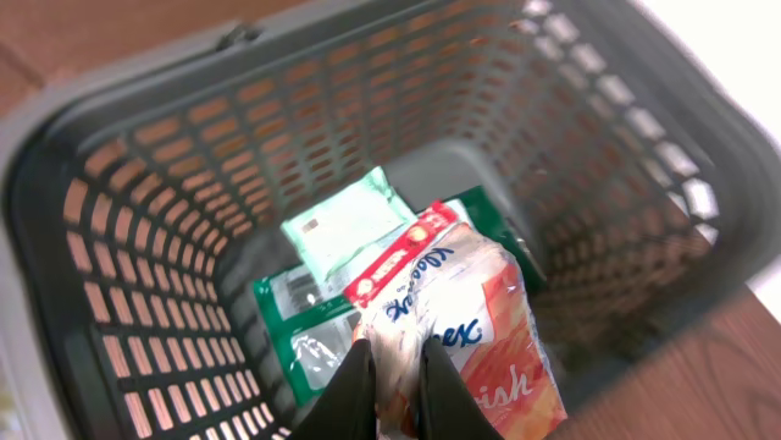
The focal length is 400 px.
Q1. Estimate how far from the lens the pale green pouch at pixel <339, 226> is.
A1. 44.7 centimetres

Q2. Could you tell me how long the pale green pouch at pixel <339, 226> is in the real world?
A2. 13.4 centimetres

